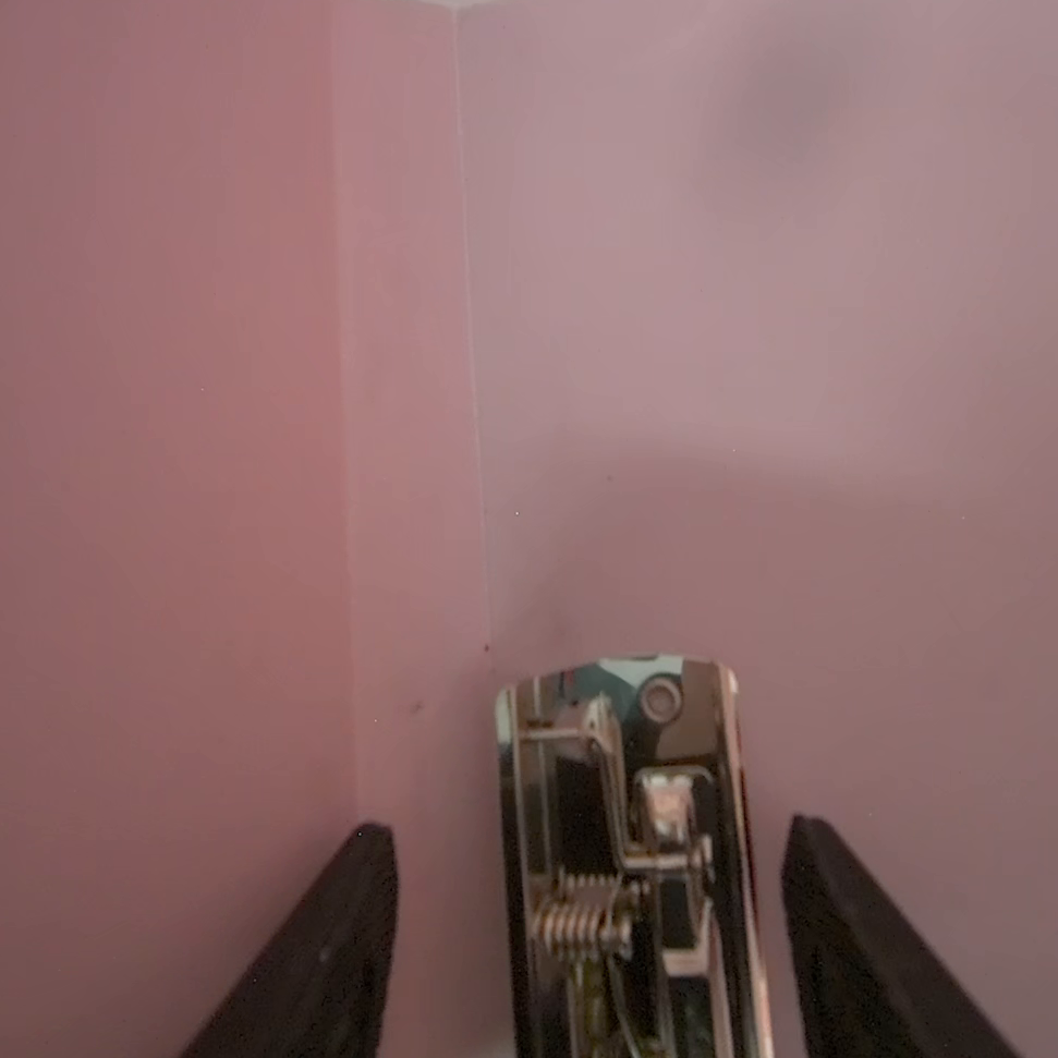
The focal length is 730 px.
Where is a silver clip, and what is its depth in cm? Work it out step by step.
Position in the image: (636, 968)
Opposite edges: (508, 892), (751, 875)
Size in the image = sqrt((751 - 508)^2 + (892 - 875)^2) = 244 px
Real size: about 3.3 cm
Distance from the camera = focal length * real size / size in the image = 730 * 3.3 / 244 = 9.9 cm
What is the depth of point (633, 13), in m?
0.12
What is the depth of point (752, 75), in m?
0.11
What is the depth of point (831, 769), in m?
0.10
